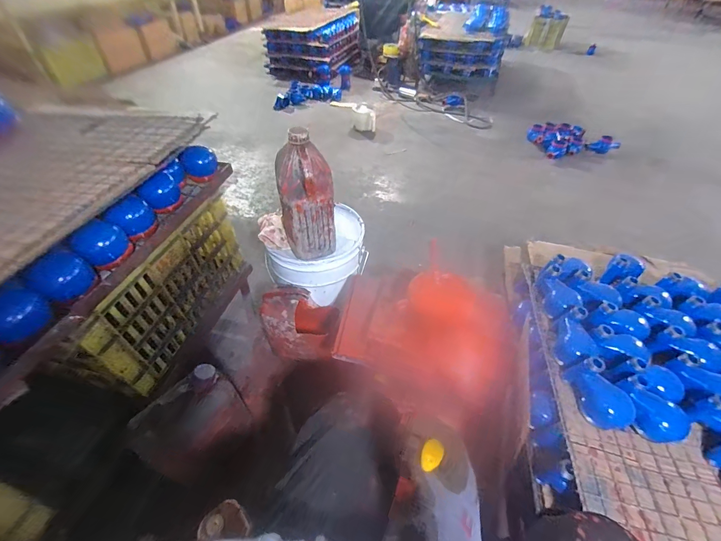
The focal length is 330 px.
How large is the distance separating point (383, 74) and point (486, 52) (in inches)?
28.63

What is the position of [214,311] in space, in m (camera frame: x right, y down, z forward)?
(-0.417, 0.116, 0.929)

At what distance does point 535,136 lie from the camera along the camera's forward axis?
1937 millimetres

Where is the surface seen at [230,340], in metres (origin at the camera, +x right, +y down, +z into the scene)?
(-0.410, 0.222, 1.028)

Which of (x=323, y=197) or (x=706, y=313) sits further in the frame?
(x=706, y=313)

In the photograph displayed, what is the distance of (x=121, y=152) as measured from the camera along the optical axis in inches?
27.94

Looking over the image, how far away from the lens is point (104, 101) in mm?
977

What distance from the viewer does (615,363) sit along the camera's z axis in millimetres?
746

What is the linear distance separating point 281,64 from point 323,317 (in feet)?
7.57

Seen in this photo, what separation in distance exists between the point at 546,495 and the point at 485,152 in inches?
63.63

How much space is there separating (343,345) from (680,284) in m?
0.91

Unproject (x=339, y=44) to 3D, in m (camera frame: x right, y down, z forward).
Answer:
(-0.157, -1.697, 2.449)

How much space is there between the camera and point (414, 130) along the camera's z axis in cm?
210.0

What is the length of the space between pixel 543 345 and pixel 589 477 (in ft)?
0.92

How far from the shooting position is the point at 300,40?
7.527 feet

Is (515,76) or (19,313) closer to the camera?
(19,313)

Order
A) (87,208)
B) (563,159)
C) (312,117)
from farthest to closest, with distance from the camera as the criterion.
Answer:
(312,117)
(563,159)
(87,208)

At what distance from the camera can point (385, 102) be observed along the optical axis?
7.545ft

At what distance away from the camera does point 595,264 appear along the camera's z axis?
0.97 m

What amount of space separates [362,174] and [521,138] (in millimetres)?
1149

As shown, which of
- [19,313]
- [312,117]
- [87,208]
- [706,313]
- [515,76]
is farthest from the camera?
[515,76]

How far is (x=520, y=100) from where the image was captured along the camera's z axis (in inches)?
89.18
